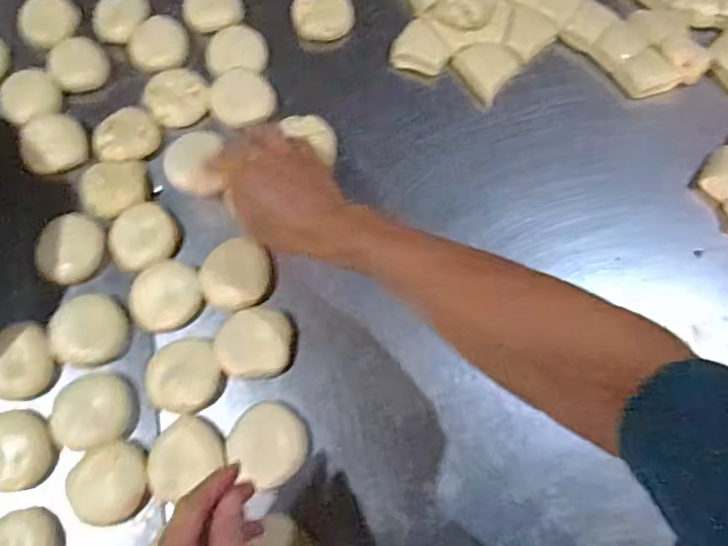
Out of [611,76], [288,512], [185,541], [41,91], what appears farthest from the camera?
[611,76]

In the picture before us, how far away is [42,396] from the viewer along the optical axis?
516mm

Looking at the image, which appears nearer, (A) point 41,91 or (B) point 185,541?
(B) point 185,541

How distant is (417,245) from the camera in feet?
1.34

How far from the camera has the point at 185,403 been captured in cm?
52.3

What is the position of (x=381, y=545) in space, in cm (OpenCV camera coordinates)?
(1.1, 21.6, 51.2)

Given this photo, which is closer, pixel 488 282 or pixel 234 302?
pixel 488 282

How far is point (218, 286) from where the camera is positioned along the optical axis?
54.0 centimetres

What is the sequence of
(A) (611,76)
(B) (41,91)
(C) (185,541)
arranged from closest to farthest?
(C) (185,541) < (B) (41,91) < (A) (611,76)

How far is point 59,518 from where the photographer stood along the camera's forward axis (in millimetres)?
495

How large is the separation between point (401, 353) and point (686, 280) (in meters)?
0.28

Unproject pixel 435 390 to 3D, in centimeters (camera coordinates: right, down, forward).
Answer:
(5.8, 9.9, 54.3)

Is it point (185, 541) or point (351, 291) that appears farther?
point (351, 291)

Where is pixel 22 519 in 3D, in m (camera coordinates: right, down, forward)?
(-0.273, 0.196, 0.479)

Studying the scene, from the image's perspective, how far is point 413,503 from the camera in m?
0.52

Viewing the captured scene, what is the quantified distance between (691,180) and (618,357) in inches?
14.20

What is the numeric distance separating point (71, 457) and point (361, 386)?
0.836 ft

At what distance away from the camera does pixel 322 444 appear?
0.53 metres

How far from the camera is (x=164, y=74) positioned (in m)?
0.59

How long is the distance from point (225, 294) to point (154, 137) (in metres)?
0.18

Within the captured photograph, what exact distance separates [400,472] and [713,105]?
500 mm

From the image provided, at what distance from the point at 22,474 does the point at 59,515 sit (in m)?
0.05

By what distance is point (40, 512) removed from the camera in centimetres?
48.8
